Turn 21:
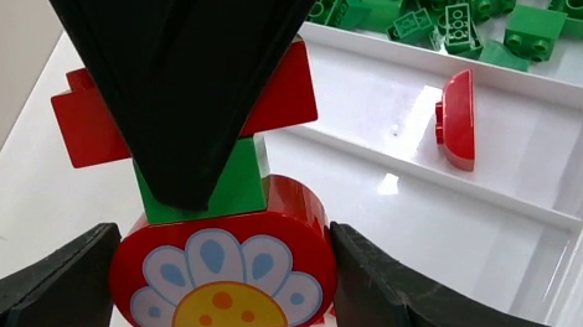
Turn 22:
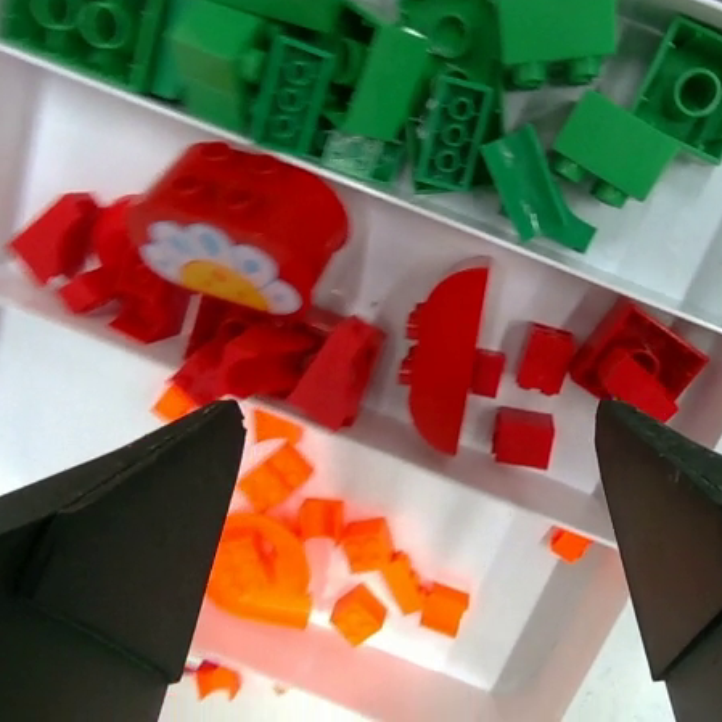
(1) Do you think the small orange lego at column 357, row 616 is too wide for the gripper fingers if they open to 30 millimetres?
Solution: No.
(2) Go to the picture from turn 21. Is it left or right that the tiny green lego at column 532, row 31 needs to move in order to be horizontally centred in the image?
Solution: Left.
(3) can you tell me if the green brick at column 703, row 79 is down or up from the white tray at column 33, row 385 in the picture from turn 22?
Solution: Up.
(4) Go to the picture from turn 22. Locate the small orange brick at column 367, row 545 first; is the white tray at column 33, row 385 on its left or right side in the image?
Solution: Left.
